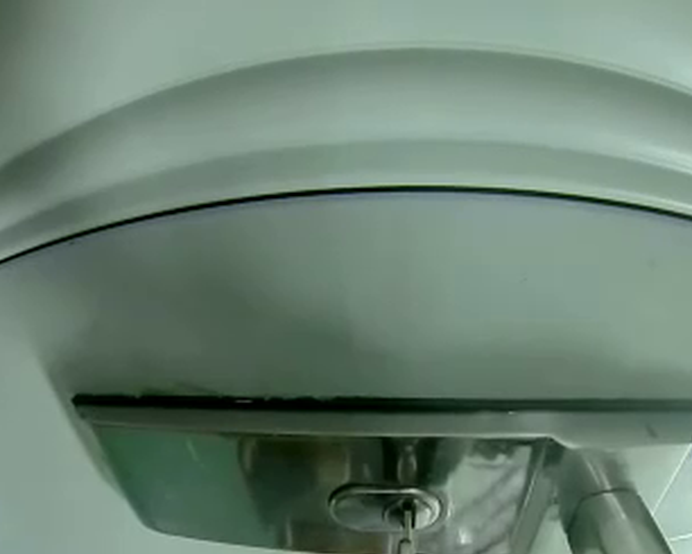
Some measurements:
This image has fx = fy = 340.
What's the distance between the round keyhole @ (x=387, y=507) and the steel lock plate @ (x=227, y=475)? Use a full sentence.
The steel lock plate @ (x=227, y=475) lies at a distance from the round keyhole @ (x=387, y=507) of about 5.8 centimeters.
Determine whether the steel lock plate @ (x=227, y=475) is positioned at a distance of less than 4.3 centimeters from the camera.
No.
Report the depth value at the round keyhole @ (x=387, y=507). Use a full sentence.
The distance from the camera to the round keyhole @ (x=387, y=507) is 9.9 centimeters.
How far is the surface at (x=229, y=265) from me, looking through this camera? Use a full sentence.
From where the picture was taken, the surface at (x=229, y=265) is about 9.2 centimeters away.
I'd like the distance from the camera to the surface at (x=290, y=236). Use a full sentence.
Looking through the camera, the surface at (x=290, y=236) is about 8.8 centimeters away.
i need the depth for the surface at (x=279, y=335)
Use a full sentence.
The surface at (x=279, y=335) is at a depth of 9.5 centimeters.
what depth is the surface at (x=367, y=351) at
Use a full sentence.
From where the picture was taken, the surface at (x=367, y=351) is about 9.1 centimeters away.
